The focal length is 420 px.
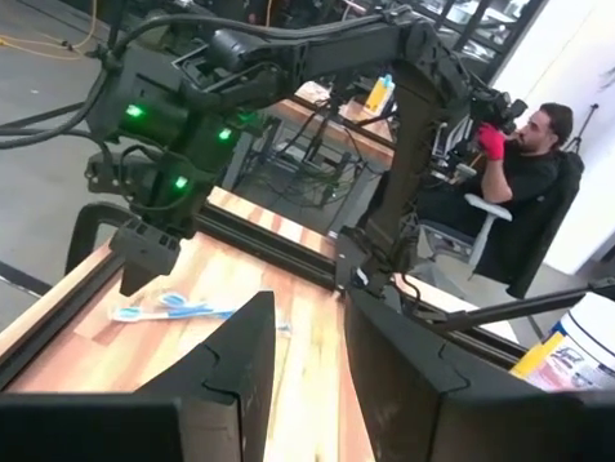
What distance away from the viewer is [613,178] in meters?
4.321

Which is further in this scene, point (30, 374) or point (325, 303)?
point (325, 303)

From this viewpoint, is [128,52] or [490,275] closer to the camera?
[128,52]

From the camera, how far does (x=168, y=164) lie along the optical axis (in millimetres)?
363

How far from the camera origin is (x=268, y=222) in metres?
0.835

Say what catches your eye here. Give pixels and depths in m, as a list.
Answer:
- person [533, 167]: 2.008 m

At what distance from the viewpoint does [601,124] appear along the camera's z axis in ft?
14.245

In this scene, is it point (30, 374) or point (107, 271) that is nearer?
point (30, 374)

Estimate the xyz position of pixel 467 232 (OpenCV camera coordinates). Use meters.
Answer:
(0.863, 0.011, 2.338)

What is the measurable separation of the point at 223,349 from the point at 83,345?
1.391ft

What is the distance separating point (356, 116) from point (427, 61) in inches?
67.97

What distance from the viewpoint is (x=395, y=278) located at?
824 millimetres

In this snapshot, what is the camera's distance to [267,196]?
254.3cm

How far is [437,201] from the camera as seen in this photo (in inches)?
92.08

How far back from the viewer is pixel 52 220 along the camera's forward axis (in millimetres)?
1823

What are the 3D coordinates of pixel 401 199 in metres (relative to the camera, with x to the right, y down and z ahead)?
(0.137, -0.046, 0.627)

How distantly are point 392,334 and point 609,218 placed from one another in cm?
530.0

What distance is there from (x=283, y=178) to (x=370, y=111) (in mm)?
765
